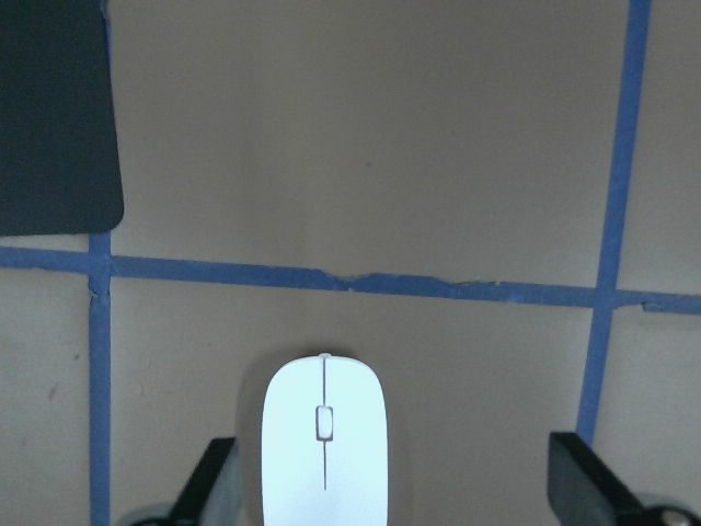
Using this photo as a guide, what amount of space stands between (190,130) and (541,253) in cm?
17.2

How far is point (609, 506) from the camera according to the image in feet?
0.360

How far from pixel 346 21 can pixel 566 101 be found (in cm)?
10.5

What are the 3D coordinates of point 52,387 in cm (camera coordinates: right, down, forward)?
(-14.5, 6.0, 24.5)

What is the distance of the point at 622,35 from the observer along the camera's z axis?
22.7cm

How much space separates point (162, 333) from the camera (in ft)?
0.797

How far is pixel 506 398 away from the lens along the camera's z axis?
25.3cm

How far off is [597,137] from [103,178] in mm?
226

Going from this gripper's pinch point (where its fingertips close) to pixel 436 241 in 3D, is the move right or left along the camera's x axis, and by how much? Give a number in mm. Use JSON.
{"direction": "right", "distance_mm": 28}

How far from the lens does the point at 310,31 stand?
0.224 metres

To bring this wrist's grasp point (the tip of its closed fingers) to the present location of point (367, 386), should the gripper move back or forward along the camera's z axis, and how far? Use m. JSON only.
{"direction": "forward", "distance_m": 0.072}

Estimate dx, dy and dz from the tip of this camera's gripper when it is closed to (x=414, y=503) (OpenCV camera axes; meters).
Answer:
(0.020, 0.065, 0.100)

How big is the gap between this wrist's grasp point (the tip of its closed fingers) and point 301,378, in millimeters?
80

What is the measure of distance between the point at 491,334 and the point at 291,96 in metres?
0.146

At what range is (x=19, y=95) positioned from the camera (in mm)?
222

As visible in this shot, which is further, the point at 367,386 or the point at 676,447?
the point at 676,447

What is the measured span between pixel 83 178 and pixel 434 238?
0.531ft

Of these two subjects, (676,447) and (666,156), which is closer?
(666,156)

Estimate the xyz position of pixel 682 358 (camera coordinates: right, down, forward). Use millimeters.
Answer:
(165, 48, 253)

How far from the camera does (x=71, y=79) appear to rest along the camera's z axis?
0.222 m

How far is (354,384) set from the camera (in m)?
0.232

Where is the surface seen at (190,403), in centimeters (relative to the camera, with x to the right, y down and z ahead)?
(-8.0, 6.9, 24.9)

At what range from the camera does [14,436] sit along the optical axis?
24.9 cm

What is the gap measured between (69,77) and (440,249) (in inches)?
7.19
